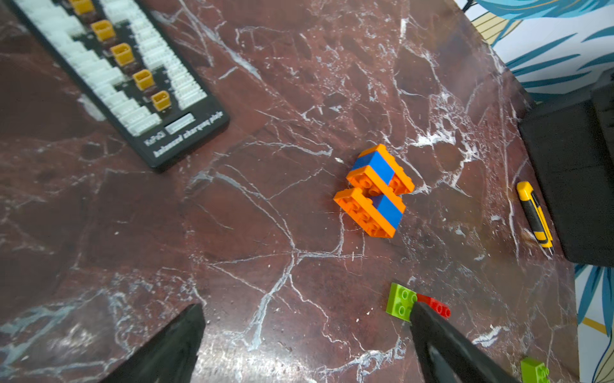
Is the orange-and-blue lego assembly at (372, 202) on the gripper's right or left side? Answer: right
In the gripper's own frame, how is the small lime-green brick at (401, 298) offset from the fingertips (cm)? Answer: right 11 cm; down 12 cm; forward 10 cm
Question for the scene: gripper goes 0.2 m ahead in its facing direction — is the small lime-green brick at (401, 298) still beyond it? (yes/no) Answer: no
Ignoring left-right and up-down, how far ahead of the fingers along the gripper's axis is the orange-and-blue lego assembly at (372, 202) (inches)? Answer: 5 in
